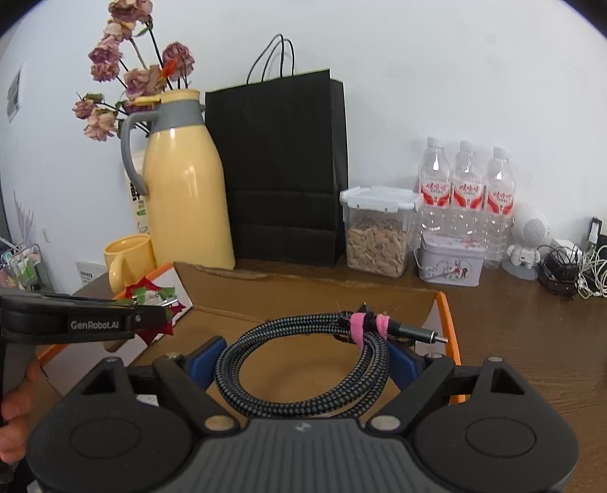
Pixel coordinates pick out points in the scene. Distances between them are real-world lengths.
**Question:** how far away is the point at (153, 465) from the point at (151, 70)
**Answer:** about 21.4 inches

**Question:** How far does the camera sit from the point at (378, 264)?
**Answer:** about 17.1 inches

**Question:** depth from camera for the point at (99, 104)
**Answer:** about 17.0 inches

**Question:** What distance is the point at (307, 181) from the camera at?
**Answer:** about 17.1 inches

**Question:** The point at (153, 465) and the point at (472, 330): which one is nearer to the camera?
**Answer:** the point at (153, 465)

